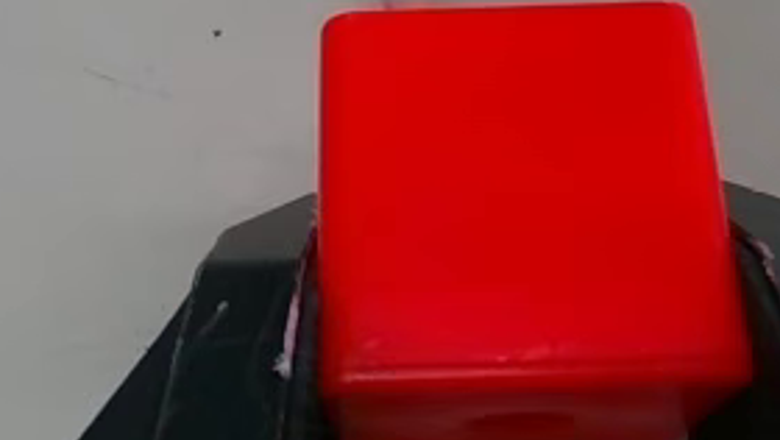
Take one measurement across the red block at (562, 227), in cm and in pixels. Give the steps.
Physical size: about 2.8 cm
Opposite edges: (318, 238), (724, 220)
Size in pixels = sqrt((724 - 318)^2 + (238 - 220)^2) = 406 px
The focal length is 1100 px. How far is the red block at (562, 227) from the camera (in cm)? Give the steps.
Distance from the camera = focal length * physical size / size in pixels = 1100 * 2.8 / 406 = 7.6 cm
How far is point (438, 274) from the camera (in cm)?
7.4
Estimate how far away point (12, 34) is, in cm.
11.6
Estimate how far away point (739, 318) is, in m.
0.072
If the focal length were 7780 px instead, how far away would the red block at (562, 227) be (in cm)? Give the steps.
Distance from the camera = focal length * physical size / size in pixels = 7780 * 2.8 / 406 = 53.7 cm
